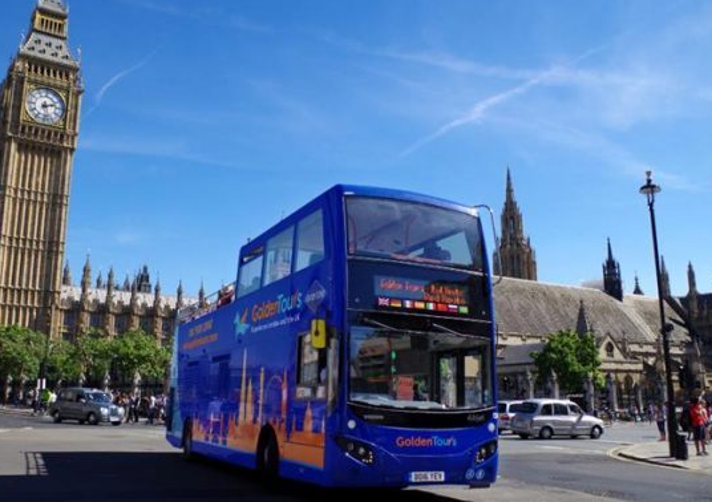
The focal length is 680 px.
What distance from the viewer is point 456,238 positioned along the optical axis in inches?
422

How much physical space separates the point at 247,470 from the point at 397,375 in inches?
259

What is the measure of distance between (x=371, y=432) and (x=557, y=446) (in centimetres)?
1681

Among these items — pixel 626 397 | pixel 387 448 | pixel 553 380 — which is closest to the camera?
pixel 387 448

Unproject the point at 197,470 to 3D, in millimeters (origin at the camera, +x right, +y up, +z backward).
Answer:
(-3335, -4622, -14407)

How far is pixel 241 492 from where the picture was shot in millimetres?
11171

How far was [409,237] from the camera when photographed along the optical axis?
10319 millimetres

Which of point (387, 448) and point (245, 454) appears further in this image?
point (245, 454)

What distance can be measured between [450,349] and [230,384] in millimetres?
5443

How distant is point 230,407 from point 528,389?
50.1 meters

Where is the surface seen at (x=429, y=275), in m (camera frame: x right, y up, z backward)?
(1.10, -0.37, -10.13)

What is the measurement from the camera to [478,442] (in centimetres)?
987

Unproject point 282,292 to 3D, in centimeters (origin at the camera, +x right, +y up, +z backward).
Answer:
(-124, -71, -1152)

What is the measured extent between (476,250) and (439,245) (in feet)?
2.34

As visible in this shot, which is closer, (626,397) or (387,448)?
(387,448)

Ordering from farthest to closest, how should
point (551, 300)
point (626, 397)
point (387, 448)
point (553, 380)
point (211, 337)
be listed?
point (551, 300)
point (626, 397)
point (553, 380)
point (211, 337)
point (387, 448)

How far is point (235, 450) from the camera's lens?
13.0m

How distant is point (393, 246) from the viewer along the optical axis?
10104 millimetres

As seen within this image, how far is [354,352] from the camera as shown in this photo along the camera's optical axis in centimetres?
936

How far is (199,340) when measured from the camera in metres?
16.2

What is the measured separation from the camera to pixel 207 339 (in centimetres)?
1549

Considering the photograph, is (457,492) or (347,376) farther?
(457,492)

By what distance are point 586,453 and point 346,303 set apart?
574 inches
